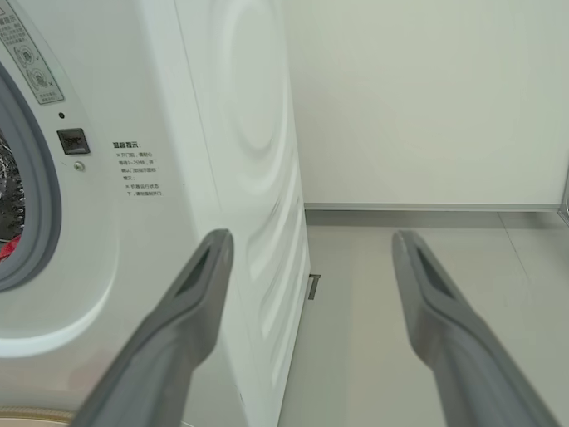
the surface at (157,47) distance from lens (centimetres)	28.6
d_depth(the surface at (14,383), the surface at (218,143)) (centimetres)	10.7
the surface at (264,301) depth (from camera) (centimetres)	53.6
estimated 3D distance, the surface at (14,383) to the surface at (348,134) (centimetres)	76.1
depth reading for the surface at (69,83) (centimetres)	31.5
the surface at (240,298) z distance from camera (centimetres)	43.7
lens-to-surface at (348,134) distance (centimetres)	93.5
